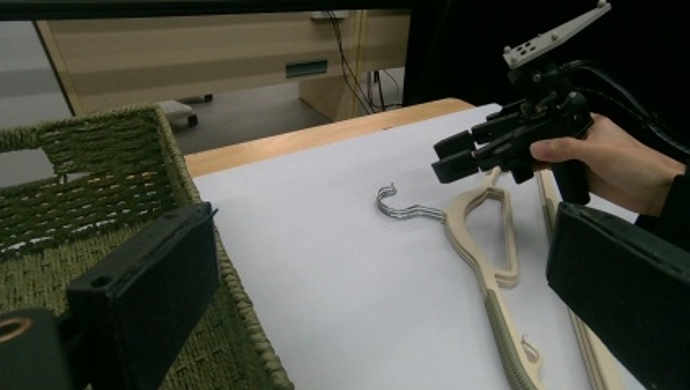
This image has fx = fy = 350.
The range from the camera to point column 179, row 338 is 7.5 cm.
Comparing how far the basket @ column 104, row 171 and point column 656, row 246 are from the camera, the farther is the basket @ column 104, row 171.
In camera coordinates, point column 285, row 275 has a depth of 32.5 cm.
